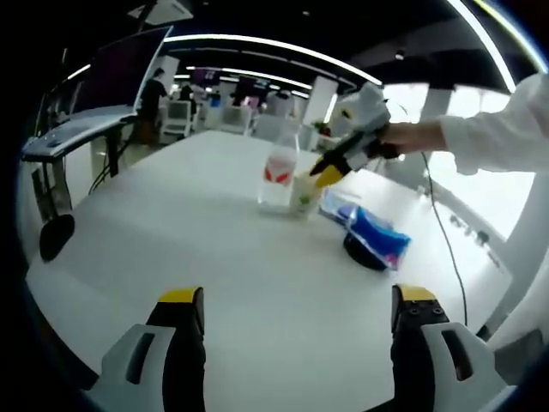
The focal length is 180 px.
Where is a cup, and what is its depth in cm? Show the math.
Location: (305, 193)
Opposite edges: (291, 193), (319, 197)
Apparent size = sqrt((319 - 291)^2 + (197 - 193)^2) = 28 px
True size ≈ 5.5 cm
Distance from the camera = focal length * true size / apparent size = 180 * 5.5 / 28 = 35.4 cm
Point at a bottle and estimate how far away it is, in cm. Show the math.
Location: (273, 197)
Opposite edges: (266, 164), (294, 170)
Apparent size = sqrt((294 - 266)^2 + (170 - 164)^2) = 29 px
True size ≈ 5.1 cm
Distance from the camera = focal length * true size / apparent size = 180 * 5.1 / 29 = 31.7 cm
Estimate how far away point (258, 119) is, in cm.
129.2
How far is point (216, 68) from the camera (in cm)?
235.7
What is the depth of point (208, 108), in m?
2.990
